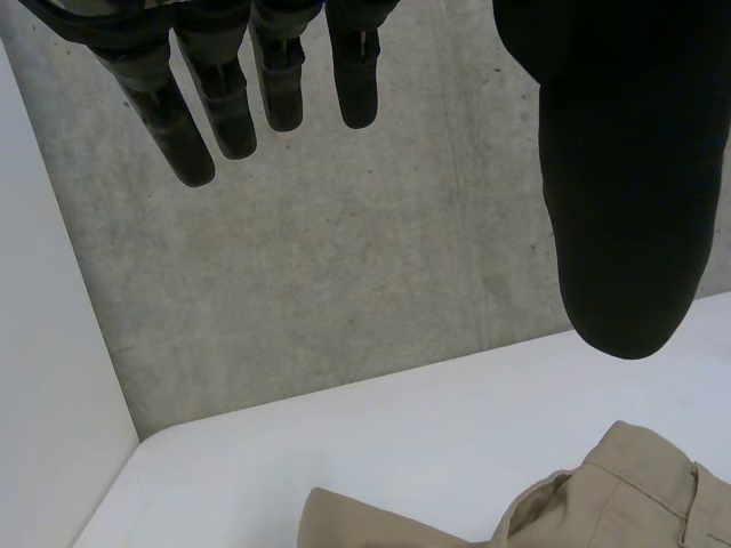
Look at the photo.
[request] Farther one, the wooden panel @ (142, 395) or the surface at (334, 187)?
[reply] wooden panel not visible
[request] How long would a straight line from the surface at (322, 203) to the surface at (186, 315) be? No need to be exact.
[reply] 26 centimetres
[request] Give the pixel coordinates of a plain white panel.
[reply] (45, 378)
